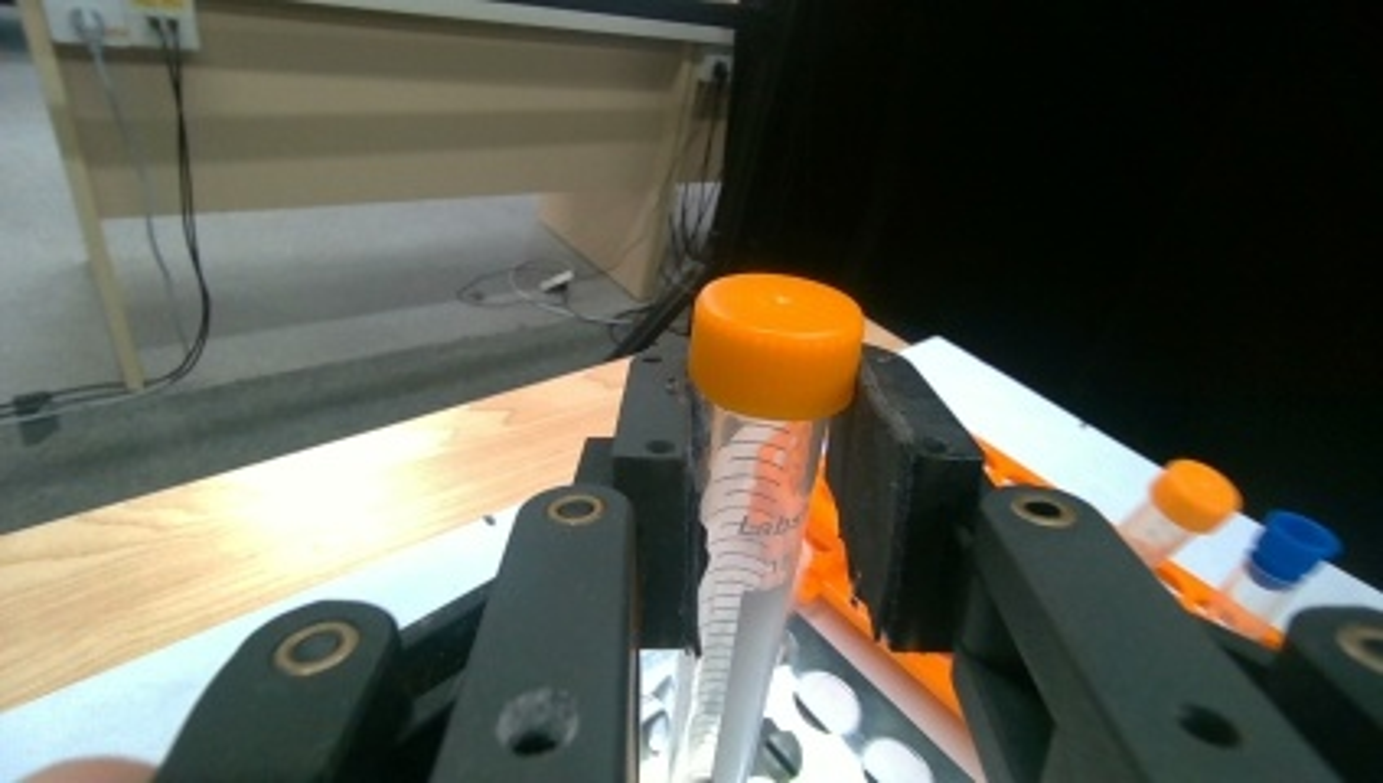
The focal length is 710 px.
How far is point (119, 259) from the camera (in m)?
1.238
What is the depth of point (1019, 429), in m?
0.473
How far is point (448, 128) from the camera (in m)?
1.403
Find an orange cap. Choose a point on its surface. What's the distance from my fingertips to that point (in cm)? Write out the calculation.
Where the fingertips would meet: pixel (753, 404), depth ≈ 11.2 cm
Orange cap: pixel (1198, 500), depth ≈ 21.0 cm
Forward = object depth − fingertip depth = 21.0 − 11.2 = 9.8 cm
Right of the fingertips ≈ 14.2 cm
Down from the fingertips ≈ 3.1 cm
Distance = √(forward² + right² + down²) = √(9.8² + 14.2² + 3.1²) = 17.5 cm
